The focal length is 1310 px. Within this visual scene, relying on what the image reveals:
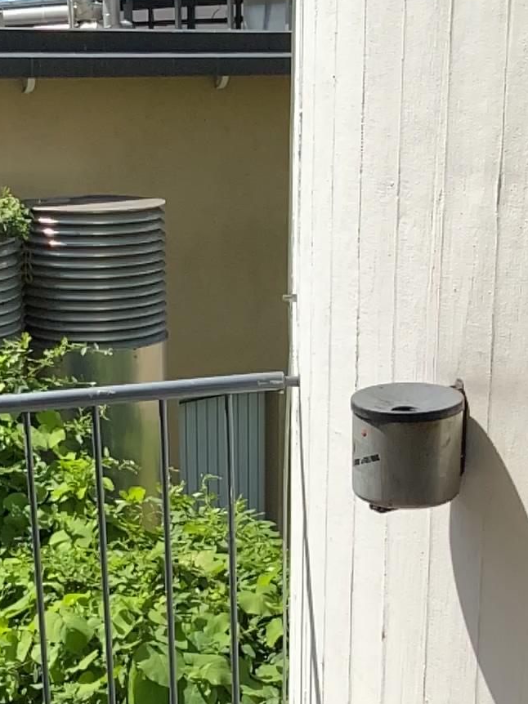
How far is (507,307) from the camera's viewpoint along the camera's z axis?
68.2 inches

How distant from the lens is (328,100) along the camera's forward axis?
83.4 inches

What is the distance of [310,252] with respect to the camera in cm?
221

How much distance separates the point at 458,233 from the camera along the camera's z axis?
71.2 inches

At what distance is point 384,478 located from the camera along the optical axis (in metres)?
1.78

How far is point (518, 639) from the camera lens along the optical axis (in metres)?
1.78

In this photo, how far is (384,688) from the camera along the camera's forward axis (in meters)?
2.10
